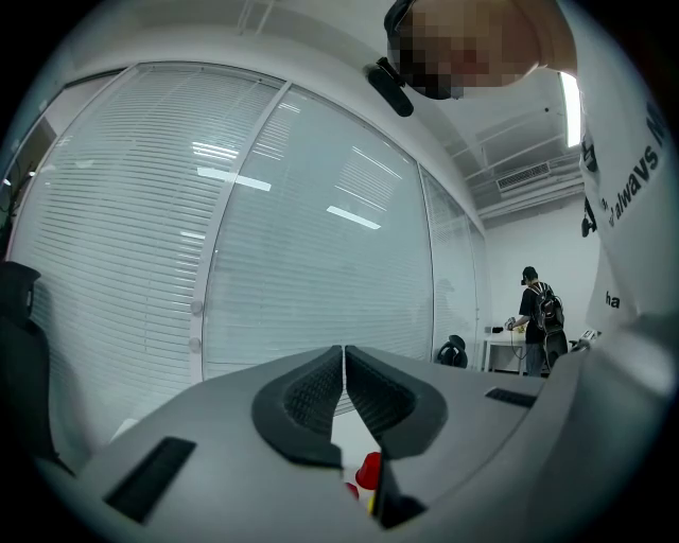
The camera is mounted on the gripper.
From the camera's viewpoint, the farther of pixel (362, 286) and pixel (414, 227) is pixel (414, 227).
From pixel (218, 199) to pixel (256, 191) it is 12.3 centimeters.
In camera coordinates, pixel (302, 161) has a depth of 56.0 centimeters.
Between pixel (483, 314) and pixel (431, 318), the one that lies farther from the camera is pixel (483, 314).
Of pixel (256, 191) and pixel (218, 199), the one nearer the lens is pixel (218, 199).
